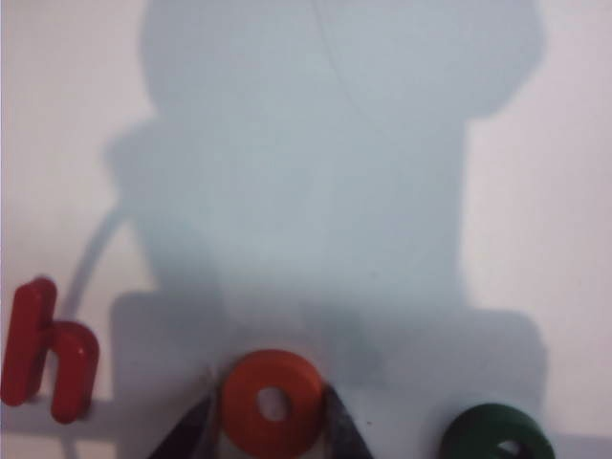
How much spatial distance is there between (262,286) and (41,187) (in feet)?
0.175

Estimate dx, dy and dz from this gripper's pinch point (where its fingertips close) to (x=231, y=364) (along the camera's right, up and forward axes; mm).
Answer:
(-9, 6, 3)

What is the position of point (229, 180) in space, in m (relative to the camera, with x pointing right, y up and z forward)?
(-0.017, 0.010, 0.092)

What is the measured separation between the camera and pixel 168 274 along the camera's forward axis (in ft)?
0.318

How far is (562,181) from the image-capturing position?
0.278 feet

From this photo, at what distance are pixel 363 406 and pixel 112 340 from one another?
60 mm

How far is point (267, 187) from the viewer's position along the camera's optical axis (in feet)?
0.299

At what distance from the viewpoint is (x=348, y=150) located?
0.088 metres

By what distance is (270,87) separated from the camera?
87 mm

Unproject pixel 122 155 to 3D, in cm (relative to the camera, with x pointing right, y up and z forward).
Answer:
(-4.0, 1.6, 9.3)

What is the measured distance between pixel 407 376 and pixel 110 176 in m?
0.078

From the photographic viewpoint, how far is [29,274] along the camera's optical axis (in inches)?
3.95

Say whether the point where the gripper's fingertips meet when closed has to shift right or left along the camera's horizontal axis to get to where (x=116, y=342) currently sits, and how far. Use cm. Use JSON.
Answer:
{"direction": "left", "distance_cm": 3.6}

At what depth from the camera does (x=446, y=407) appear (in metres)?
0.095

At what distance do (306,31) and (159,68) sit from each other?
3.1 centimetres

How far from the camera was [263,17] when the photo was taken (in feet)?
0.279

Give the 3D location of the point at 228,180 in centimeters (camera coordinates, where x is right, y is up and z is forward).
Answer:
(-1.8, 1.0, 9.2)

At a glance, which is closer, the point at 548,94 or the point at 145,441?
the point at 548,94

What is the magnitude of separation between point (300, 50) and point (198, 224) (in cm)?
4.2

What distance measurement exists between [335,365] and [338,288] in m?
0.018

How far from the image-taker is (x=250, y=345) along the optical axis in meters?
0.098

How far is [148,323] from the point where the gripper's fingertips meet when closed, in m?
0.032
